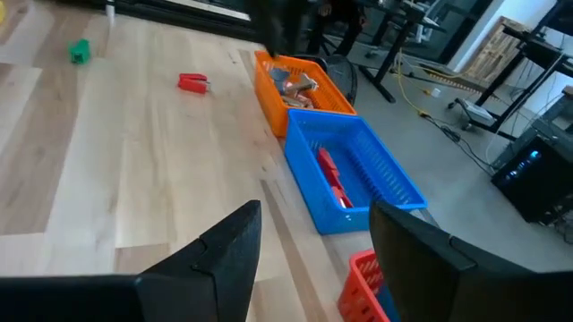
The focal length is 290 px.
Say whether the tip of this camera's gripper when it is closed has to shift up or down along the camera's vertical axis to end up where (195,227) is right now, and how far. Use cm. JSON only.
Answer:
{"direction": "down", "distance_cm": 3.9}

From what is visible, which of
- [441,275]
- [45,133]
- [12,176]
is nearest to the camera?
[441,275]

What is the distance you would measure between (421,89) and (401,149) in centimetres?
179.0

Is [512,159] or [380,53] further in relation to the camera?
[380,53]

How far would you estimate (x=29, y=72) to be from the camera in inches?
12.75

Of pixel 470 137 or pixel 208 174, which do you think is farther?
pixel 470 137

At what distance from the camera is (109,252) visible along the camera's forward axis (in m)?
0.213

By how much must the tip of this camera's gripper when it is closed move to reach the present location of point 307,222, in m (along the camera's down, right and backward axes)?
(0.045, 0.005, -0.190)

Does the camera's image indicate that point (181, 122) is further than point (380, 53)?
No

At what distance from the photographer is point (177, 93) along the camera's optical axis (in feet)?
1.284

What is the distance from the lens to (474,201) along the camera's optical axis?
217.2 cm

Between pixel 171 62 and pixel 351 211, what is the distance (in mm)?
364

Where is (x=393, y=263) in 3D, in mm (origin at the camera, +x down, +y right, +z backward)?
(30, 30, -85)

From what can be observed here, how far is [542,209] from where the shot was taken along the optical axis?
2.121 m

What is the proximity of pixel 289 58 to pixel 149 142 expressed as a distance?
259 mm

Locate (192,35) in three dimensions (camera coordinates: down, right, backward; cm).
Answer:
(-23.9, -19.0, -54.5)

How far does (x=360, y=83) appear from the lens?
10.614ft

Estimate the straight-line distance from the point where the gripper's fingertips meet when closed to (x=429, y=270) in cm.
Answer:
4.7

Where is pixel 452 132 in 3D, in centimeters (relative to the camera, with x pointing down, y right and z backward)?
(-29.5, 165.9, -298.9)

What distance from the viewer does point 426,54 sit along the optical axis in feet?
14.698

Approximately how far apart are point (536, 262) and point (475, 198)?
1.776 ft

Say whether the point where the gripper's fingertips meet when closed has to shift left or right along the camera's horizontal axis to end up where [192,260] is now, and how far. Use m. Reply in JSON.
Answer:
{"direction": "left", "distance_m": 0.032}

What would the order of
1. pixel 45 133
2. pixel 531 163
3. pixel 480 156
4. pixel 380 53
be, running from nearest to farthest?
pixel 45 133
pixel 531 163
pixel 480 156
pixel 380 53

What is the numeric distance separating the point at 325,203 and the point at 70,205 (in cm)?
21.3

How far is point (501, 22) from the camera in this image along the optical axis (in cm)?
413.4

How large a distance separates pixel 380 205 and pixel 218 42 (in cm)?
55.2

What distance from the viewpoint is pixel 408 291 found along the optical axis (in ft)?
0.255
